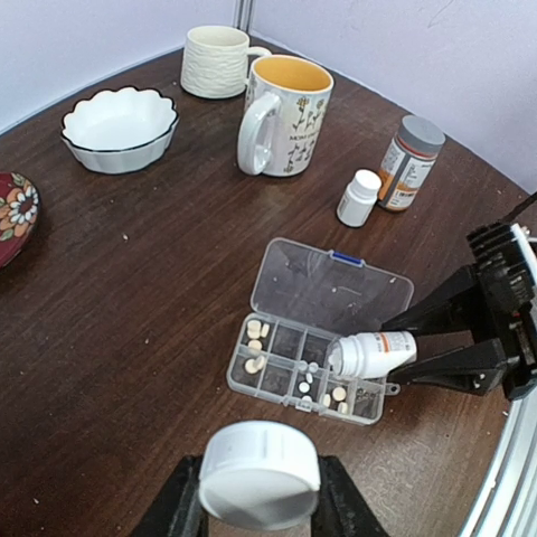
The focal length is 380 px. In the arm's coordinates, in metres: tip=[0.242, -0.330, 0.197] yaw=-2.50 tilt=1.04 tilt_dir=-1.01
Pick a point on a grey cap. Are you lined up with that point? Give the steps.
Grey cap: at (417, 133)
Where the gripper would land if lowered straight down: (259, 475)
Error right in the picture ~ 0.173 m
Error up in the picture ~ 0.310 m
Picture right, in the arm's axes = (cos(yaw), sin(yaw)) = (cos(-2.50), sin(-2.50)) = (-0.801, -0.598)
Picture up, in the arm's axes = (-sin(yaw), cos(yaw)) = (0.598, -0.801)
Move = error right * picture right + error up * picture up = 0.173 * (-0.801, -0.598) + 0.310 * (0.598, -0.801) = (0.047, -0.352) m
New position = tip + move = (0.242, -0.330) + (0.047, -0.352) = (0.289, -0.682) m
Distance to move = sqrt(0.047**2 + (-0.352)**2) = 0.355 m
Lined up (within 0.02 m)? 0.355 >= 0.02, so no
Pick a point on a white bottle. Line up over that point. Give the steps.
White bottle: at (358, 201)
Where the gripper would land if lowered straight down: (259, 475)
Error right in the picture ~ 0.121 m
Error up in the picture ~ 0.269 m
Picture right, in the arm's axes = (cos(yaw), sin(yaw)) = (cos(-2.50), sin(-2.50)) = (-0.801, -0.598)
Picture up, in the arm's axes = (-sin(yaw), cos(yaw)) = (0.598, -0.801)
Move = error right * picture right + error up * picture up = 0.121 * (-0.801, -0.598) + 0.269 * (0.598, -0.801) = (0.064, -0.288) m
New position = tip + move = (0.242, -0.330) + (0.064, -0.288) = (0.306, -0.618) m
Distance to move = sqrt(0.064**2 + (-0.288)**2) = 0.295 m
Lined up before the move (within 0.02 m)? 0.295 >= 0.02, so no
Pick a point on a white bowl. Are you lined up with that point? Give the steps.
White bowl: at (119, 131)
Where the gripper would land if lowered straight down: (259, 475)
Error right in the picture ~ -0.157 m
Error up in the picture ~ 0.385 m
Picture right, in the arm's axes = (cos(yaw), sin(yaw)) = (cos(-2.50), sin(-2.50)) = (-0.801, -0.598)
Picture up, in the arm's axes = (-sin(yaw), cos(yaw)) = (0.598, -0.801)
Move = error right * picture right + error up * picture up = -0.157 * (-0.801, -0.598) + 0.385 * (0.598, -0.801) = (0.356, -0.214) m
New position = tip + move = (0.242, -0.330) + (0.356, -0.214) = (0.598, -0.544) m
Distance to move = sqrt(0.356**2 + (-0.214)**2) = 0.415 m
Lined up (within 0.02 m)? 0.415 >= 0.02, so no
